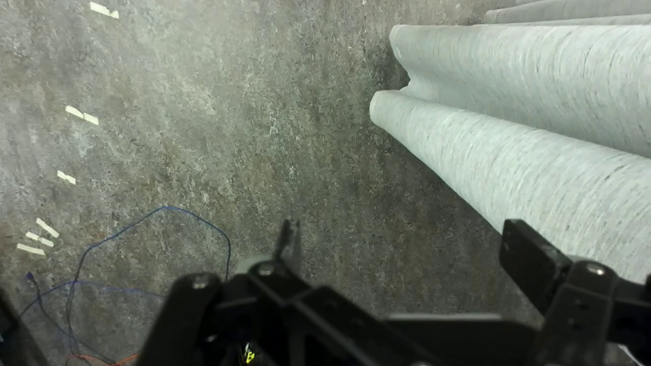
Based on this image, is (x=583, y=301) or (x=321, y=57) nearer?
(x=583, y=301)

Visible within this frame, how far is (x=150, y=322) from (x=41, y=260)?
0.57 metres

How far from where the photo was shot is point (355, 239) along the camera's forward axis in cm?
166.4

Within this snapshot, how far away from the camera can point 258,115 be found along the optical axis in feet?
4.87

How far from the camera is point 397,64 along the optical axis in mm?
1402

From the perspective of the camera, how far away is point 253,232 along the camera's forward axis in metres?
1.66

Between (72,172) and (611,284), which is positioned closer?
(611,284)

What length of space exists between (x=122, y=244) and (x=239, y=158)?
0.70m

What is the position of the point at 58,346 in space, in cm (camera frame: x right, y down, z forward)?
(-135.2, 82.2, 188.5)

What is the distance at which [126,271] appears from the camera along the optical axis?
1739 millimetres

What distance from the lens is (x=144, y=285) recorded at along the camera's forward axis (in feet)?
5.78

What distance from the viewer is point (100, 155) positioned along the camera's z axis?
5.119ft

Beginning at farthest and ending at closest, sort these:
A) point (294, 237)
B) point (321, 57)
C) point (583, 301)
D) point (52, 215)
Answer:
point (52, 215), point (321, 57), point (294, 237), point (583, 301)

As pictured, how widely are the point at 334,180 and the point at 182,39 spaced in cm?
79.7

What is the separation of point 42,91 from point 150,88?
43.7 centimetres

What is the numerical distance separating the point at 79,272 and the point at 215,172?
85.0cm

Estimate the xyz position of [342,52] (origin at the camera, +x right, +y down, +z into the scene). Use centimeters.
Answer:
(5.8, -49.2, 139.4)

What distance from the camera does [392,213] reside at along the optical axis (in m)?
1.61

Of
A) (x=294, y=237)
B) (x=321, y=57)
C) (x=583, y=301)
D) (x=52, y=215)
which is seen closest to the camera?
(x=583, y=301)

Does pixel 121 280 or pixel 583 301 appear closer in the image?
pixel 583 301

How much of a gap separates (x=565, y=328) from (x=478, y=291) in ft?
6.04

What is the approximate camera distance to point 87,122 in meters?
1.52

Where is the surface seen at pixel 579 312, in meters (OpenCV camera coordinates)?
(0.060, 0.031, 0.089)
